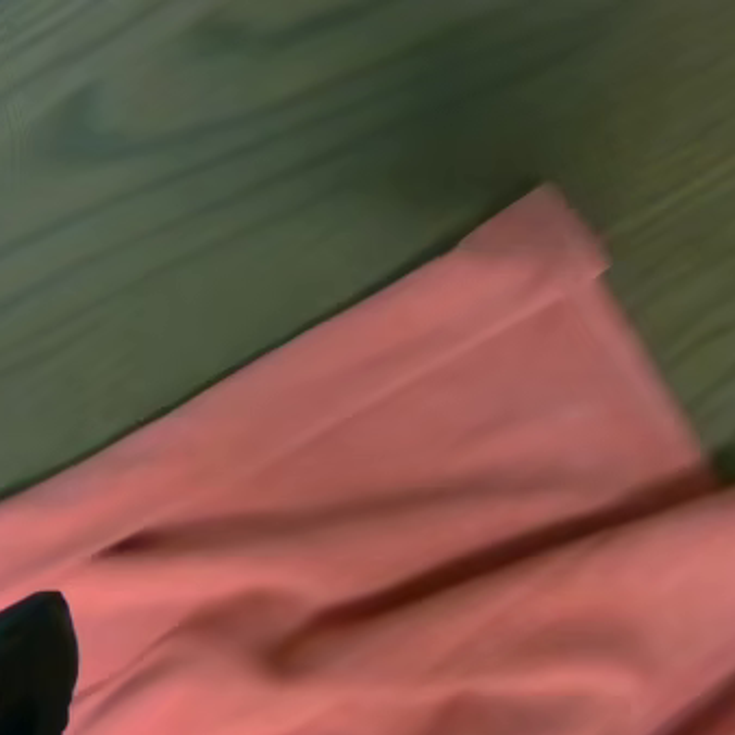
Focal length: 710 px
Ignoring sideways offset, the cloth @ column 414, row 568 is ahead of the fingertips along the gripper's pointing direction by 139 millimeters.
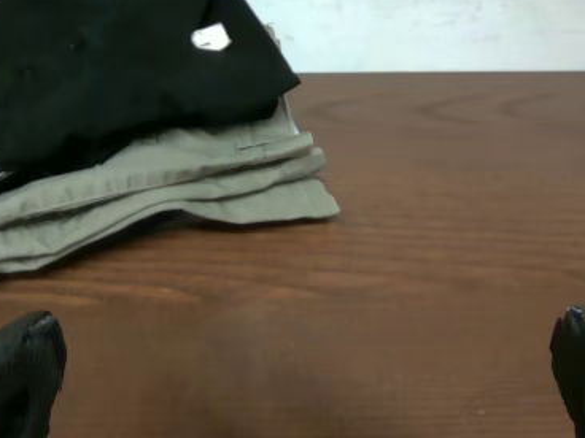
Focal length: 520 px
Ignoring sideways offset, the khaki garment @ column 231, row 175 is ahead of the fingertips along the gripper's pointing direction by 243 millimeters.
